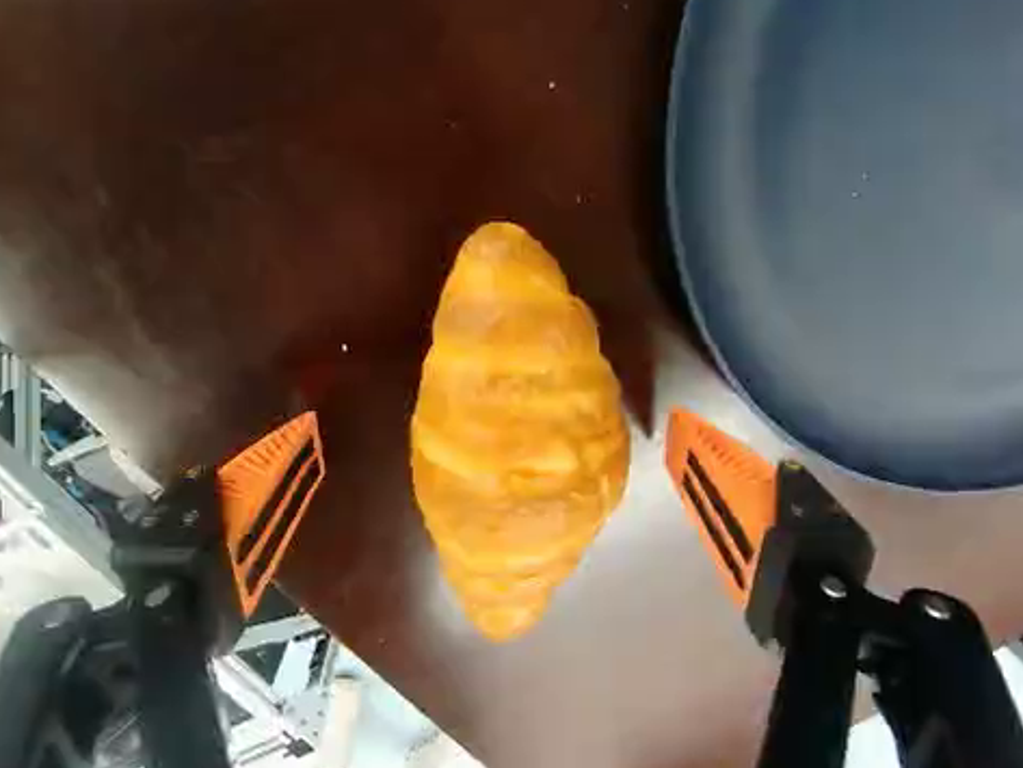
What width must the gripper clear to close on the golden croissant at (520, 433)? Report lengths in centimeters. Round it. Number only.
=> 6
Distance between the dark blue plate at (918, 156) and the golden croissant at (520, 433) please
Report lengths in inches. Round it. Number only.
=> 6
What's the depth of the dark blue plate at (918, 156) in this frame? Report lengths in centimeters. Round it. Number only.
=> 16
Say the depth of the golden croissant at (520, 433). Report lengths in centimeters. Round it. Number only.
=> 14
